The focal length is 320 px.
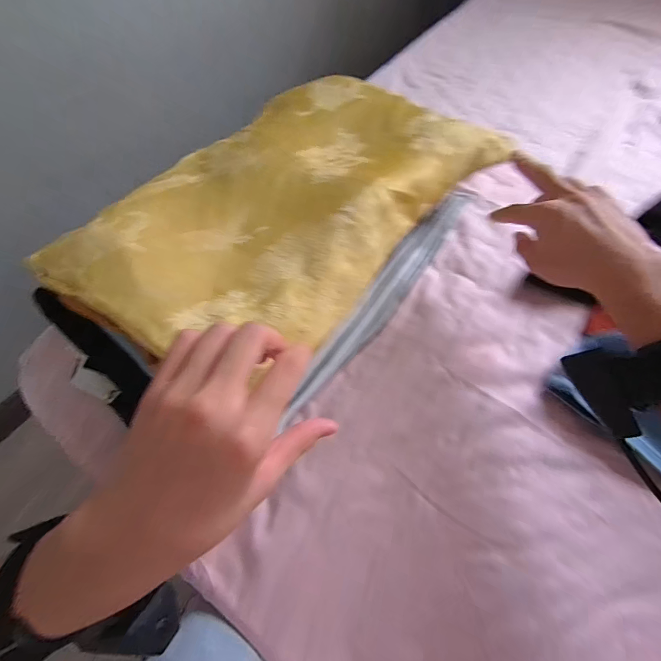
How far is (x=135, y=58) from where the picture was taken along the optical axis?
2.022 ft

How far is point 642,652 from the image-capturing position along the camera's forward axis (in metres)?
0.260

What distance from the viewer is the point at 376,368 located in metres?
0.363

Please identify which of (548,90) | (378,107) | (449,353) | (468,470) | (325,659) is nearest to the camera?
(325,659)

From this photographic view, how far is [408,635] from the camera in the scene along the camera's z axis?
0.875ft

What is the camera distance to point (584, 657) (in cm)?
26.0

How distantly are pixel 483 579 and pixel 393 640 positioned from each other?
93 millimetres

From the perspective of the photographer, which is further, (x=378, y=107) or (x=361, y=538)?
(x=378, y=107)

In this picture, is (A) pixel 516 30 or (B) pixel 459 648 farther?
(A) pixel 516 30

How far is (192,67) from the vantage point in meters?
0.703

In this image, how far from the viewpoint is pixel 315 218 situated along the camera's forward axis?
0.330 m

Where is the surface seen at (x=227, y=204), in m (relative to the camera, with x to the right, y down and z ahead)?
(-0.113, -0.137, 0.347)

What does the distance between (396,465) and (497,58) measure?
2.937ft

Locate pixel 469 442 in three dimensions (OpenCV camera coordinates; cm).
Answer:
(14.4, 11.5, 32.8)

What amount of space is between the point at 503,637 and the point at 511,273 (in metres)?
0.383

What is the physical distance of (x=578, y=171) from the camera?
0.524m

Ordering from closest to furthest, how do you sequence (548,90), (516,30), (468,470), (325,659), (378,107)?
(325,659)
(468,470)
(378,107)
(548,90)
(516,30)

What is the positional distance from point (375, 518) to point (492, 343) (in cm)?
23.6

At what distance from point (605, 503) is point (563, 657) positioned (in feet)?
0.446

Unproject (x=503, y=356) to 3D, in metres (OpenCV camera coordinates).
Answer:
(0.204, 0.030, 0.375)

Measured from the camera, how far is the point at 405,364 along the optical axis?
0.364m

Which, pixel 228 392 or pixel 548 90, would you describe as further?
pixel 548 90

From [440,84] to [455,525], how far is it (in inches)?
30.36
